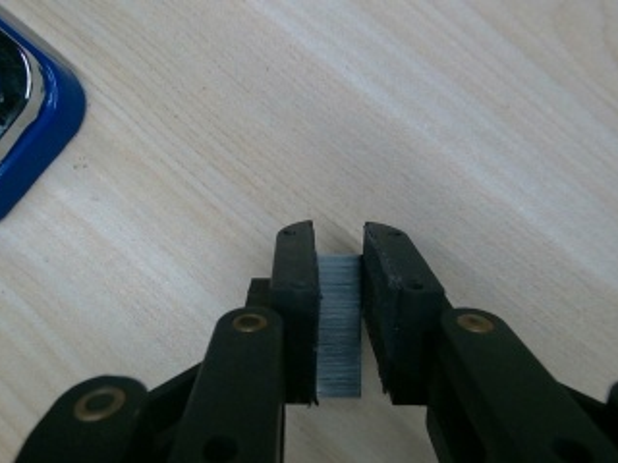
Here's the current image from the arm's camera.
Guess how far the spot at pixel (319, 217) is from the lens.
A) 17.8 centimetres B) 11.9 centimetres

B

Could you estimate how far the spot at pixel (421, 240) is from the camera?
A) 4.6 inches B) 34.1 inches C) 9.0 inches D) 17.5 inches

A

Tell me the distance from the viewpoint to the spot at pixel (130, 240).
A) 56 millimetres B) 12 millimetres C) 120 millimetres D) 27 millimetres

C

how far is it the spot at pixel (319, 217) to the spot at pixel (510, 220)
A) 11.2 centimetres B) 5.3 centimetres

B

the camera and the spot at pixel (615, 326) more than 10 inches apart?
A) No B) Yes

A

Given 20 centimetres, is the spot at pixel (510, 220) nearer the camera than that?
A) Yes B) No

A

